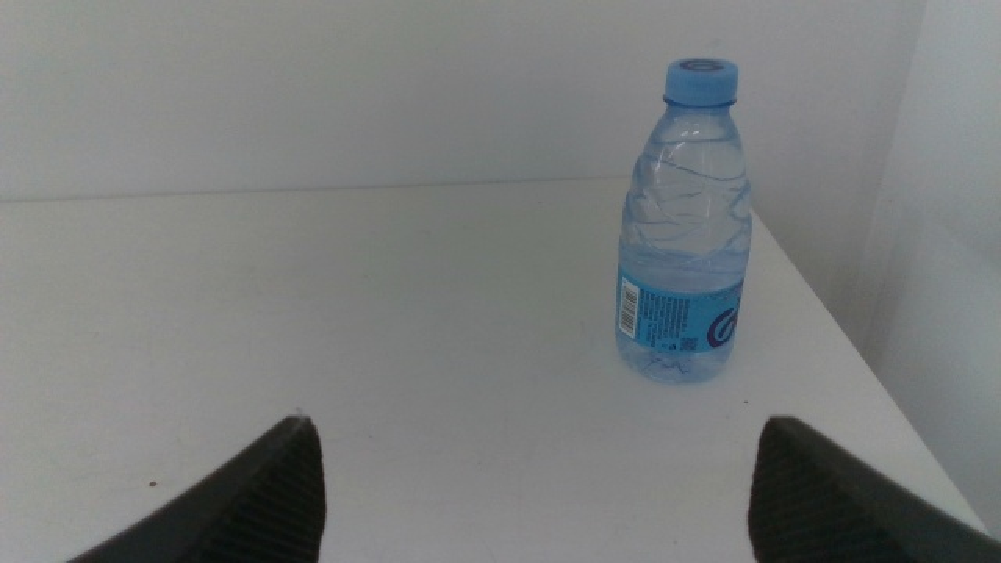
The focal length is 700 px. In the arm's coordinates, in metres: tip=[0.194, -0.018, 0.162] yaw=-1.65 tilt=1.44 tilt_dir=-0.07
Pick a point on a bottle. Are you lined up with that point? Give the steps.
Bottle: pixel (685, 210)
Where the gripper would land if lowered vertically: below the picture
Error right in the picture ≈ 0.080 m
Error up in the picture ≈ 0.228 m
Picture right, in the arm's axes = (cos(yaw), sin(yaw)) = (cos(-1.65), sin(-1.65)) = (-0.079, -0.997)
Picture up, in the arm's axes = (-sin(yaw), cos(yaw)) = (0.997, -0.079)
Move = error right × picture right + error up × picture up = 0.080 × (-0.079, -0.997) + 0.228 × (0.997, -0.079) = (0.221, -0.098) m
Goal = tip + move = (0.194, -0.018) + (0.221, -0.098) = (0.415, -0.116) m
Length of the move = √(0.221² + (-0.098)²) = 0.242 m
Lined up (within 0.02 m)? 0.242 ≥ 0.02, so no
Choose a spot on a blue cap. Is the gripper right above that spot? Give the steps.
Blue cap: pixel (699, 86)
Where the gripper would land if lowered vertically: below the picture
Error right in the picture ≈ 0.081 m
Error up in the picture ≈ 0.226 m
Picture right, in the arm's axes = (cos(yaw), sin(yaw)) = (cos(-1.65), sin(-1.65)) = (-0.079, -0.997)
Picture up, in the arm's axes = (-sin(yaw), cos(yaw)) = (0.997, -0.079)
Move = error right × picture right + error up × picture up = 0.081 × (-0.079, -0.997) + 0.226 × (0.997, -0.079) = (0.219, -0.099) m
Goal = tip + move = (0.194, -0.018) + (0.219, -0.099) = (0.413, -0.117) m
Length of the move = √(0.219² + (-0.099)²) = 0.240 m
Lined up (within 0.02 m)? 0.240 ≥ 0.02, so no
